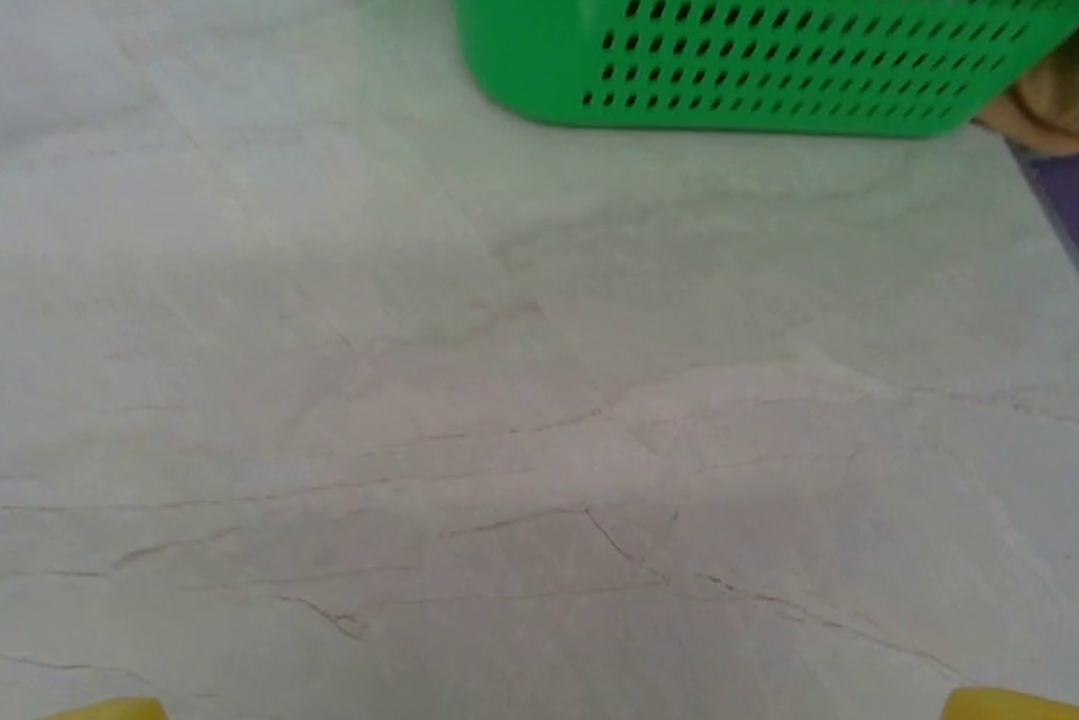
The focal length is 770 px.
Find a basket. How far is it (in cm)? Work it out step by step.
Location: (763, 57)
Opposite edges: (464, 58), (1043, 58)
Size in the image = 1043 − 464 = 579 px
Actual size ≈ 18.8 cm
Distance from the camera = focal length × actual size ÷ size in the image = 770 × 18.8 ÷ 579 = 25.0 cm
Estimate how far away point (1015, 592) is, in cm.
20.9
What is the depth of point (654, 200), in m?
0.252
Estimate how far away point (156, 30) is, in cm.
25.0
